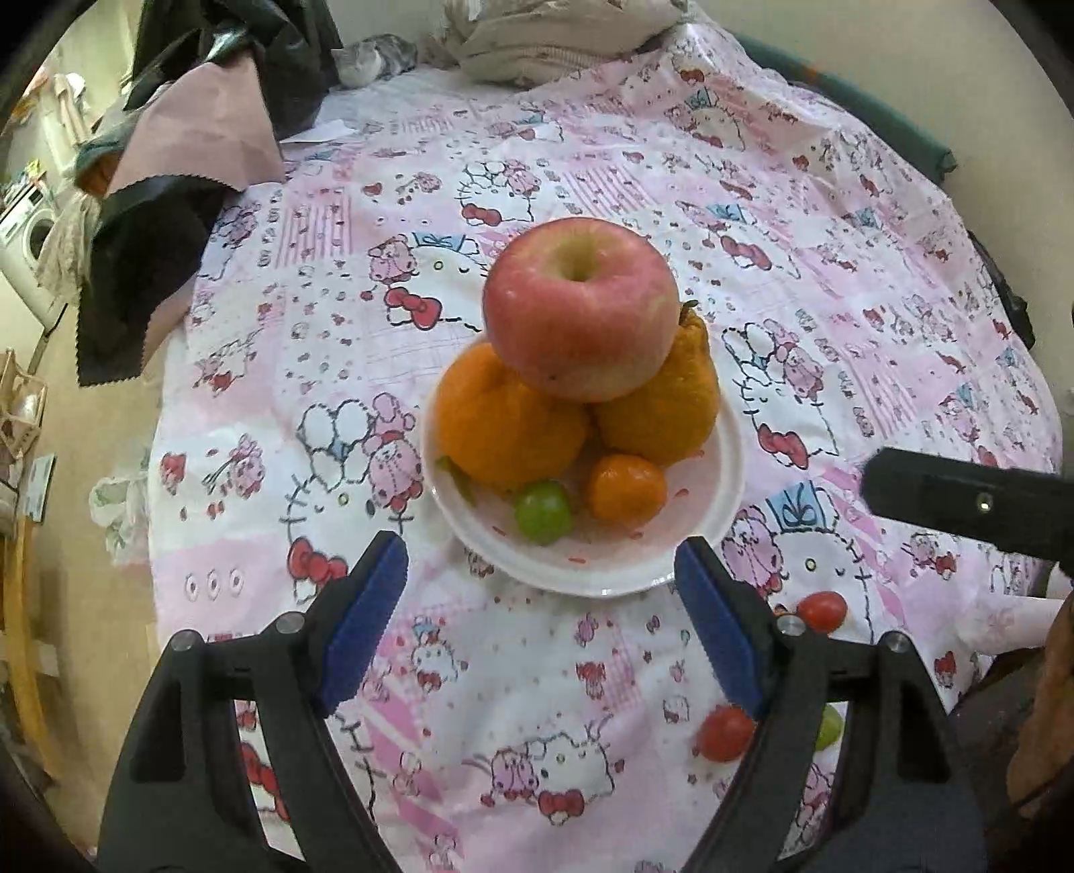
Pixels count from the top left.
Query: If someone assumed the green fruit @ (542, 508) was exactly as large as the red apple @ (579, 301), would they overestimate or underestimate the size of the green fruit @ (542, 508)?
Result: Overestimate.
Query: If you moved each item into the custom-cut foam slot meant for the other, which would drop in easily, the green fruit @ (542, 508) or the red apple?
Result: The green fruit.
Query: Suppose you tipped the photo onto its side so its top edge faced right. Which of the red apple or the green fruit @ (542, 508) would sit nearer the left edge?
Result: The green fruit.
Query: With y measured upward from the image's bottom edge, which of the red apple or the green fruit @ (542, 508) comes first when sorting by y descending?
Result: The red apple.
